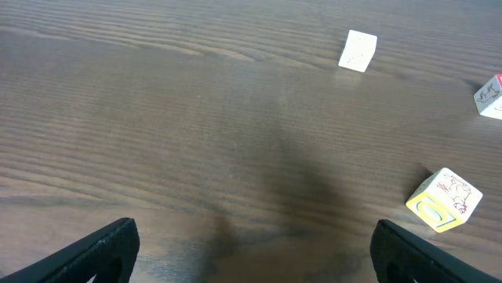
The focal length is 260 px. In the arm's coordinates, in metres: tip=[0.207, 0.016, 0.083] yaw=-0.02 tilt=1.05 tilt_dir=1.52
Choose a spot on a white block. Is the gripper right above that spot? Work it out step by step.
White block: pixel (487, 97)
Going straight down, the gripper lands at: (244, 269)
Offset right in the image ≈ 0.241 m
Offset up in the image ≈ 0.157 m
Image right, in the arm's axes = (cos(yaw), sin(yaw)) = (cos(-0.02), sin(-0.02)) = (1.000, -0.020)
Image up, in the arm's axes = (-sin(yaw), cos(yaw)) = (0.020, 1.000)
Move = offset right · image right + offset up · image up = 0.241 · (1.000, -0.020) + 0.157 · (0.020, 1.000) = (0.244, 0.152) m
New position = tip + move = (0.207, 0.016) + (0.244, 0.152) = (0.451, 0.168) m
Length of the move = √(0.244² + 0.152²) = 0.287 m
Lined up (within 0.02 m)? 0.287 ≥ 0.02, so no
